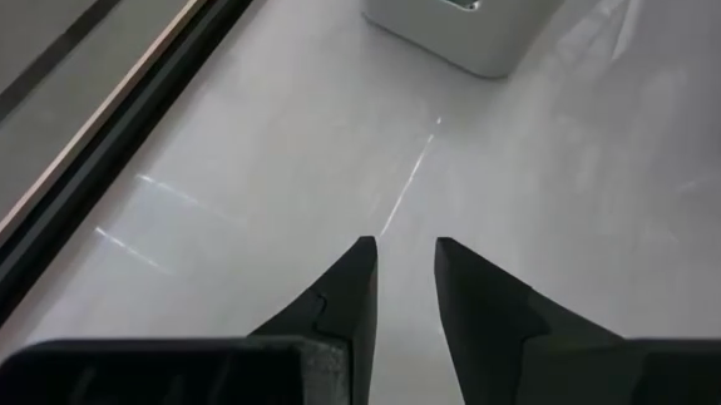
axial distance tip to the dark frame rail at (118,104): 0.15m
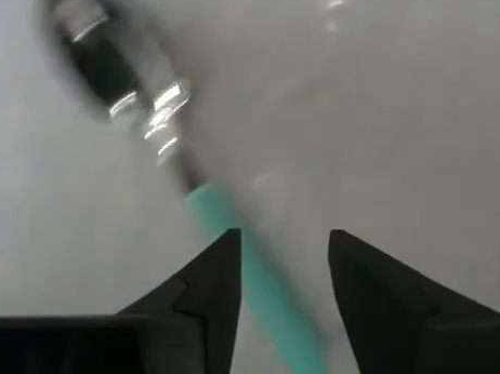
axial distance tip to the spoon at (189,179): 0.04m
